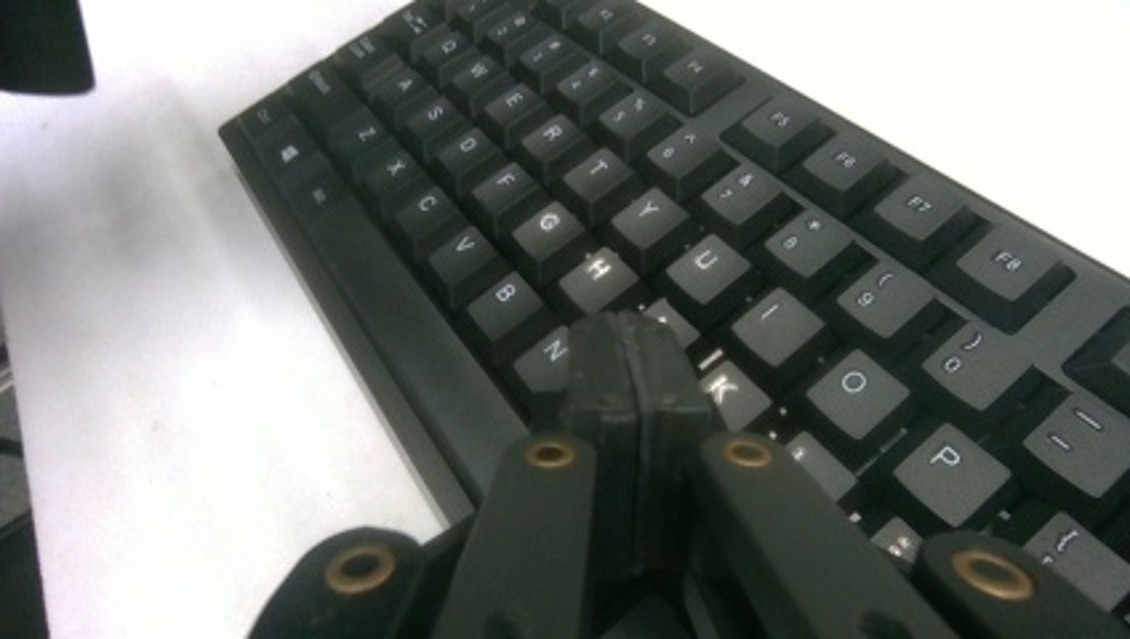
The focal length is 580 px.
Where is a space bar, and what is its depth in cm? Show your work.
Position in the image: (473, 422)
Edge pixels: (388, 366), (448, 327)
Size in pixels = √((448 - 388)² + (366 - 327)²) = 72 px
Physical size ≈ 1.6 cm
Depth = focal length × physical size / size in pixels = 580 × 1.6 / 72 = 12.9 cm
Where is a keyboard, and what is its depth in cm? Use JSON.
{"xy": [531, 166], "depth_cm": 15.1}
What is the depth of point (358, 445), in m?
0.14
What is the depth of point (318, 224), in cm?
15.6
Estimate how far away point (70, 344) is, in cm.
17.5
